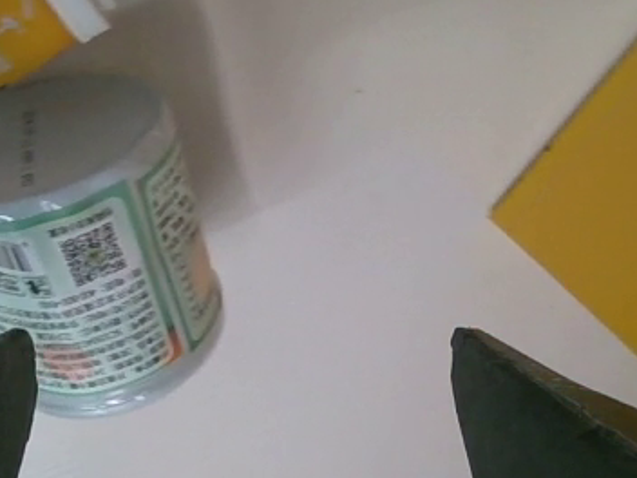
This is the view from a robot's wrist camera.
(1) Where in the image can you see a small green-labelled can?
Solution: (71, 243)
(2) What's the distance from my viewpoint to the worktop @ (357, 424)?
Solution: That's 13.4 in.
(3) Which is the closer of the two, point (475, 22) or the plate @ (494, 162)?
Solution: I'd need a view that shows the plate, and this one doesn't.
